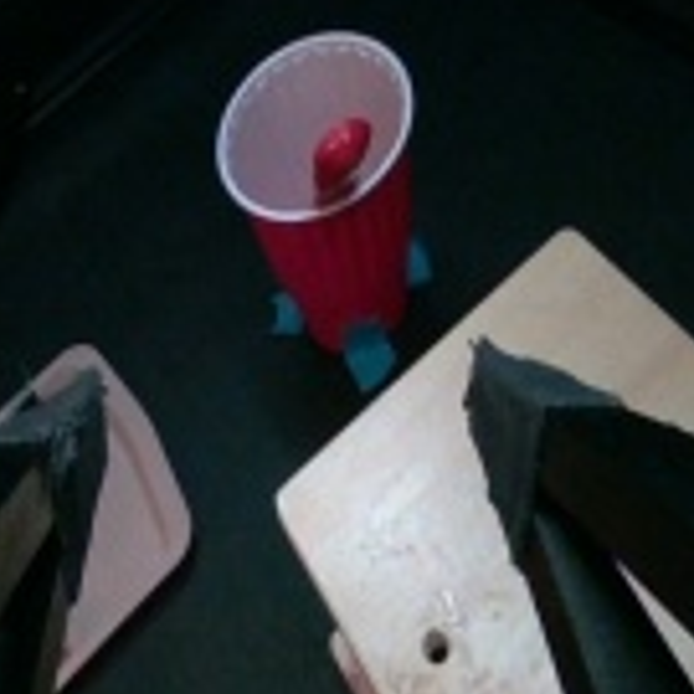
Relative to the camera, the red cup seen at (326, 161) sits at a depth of 31.2 centimeters.
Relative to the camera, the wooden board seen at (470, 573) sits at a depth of 27.7 centimeters.
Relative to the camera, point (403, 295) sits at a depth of 45.6 centimeters.
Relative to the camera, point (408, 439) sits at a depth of 30.4 centimeters.
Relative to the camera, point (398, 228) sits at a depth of 41.1 centimeters.
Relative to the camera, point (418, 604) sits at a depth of 27.5 centimeters.
